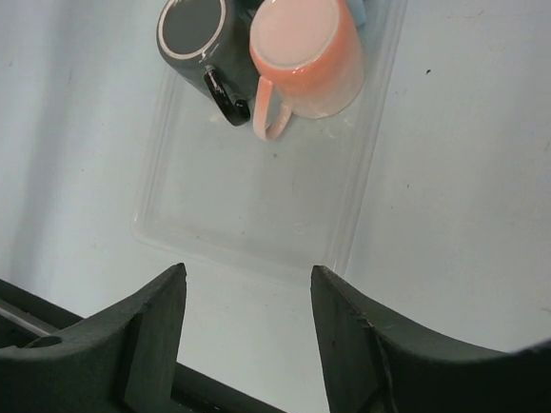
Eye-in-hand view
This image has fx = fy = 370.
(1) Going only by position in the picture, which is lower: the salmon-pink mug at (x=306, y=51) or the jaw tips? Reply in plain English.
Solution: In the picture, the jaw tips appear lower than the salmon-pink mug at (x=306, y=51).
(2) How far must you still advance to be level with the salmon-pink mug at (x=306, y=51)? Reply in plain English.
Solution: Along where the gripper points, the separation between its tips and the salmon-pink mug at (x=306, y=51) is 7.9 in.
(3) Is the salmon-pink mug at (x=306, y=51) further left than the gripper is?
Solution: Nope.
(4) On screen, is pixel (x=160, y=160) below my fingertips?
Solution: Nope.
